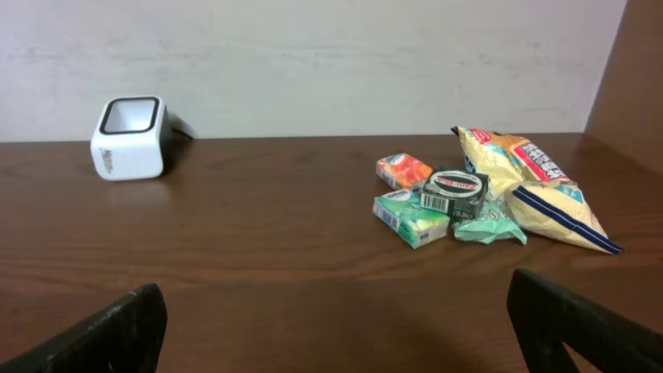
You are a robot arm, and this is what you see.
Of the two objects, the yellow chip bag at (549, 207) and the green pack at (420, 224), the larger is the yellow chip bag.
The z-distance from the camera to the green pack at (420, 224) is 35.7 cm.
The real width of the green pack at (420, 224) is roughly 4.2 cm.
